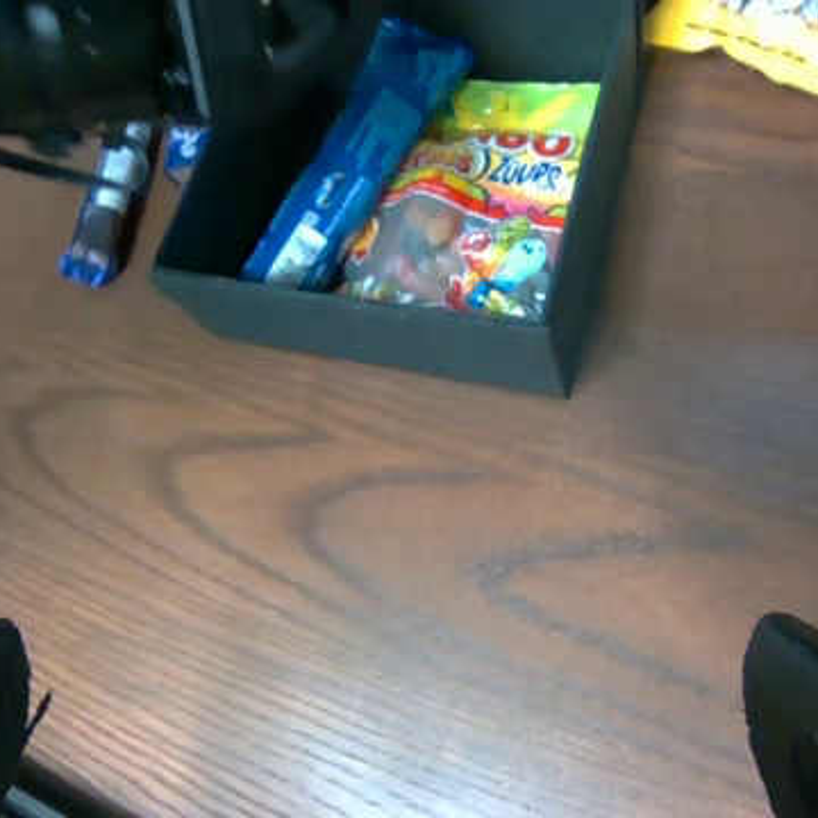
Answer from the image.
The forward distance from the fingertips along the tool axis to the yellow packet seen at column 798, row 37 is 32.3 cm.
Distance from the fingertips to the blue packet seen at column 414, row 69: 35.7 cm.
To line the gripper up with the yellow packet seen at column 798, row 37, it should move 20.2 cm right and 8.6 cm up.
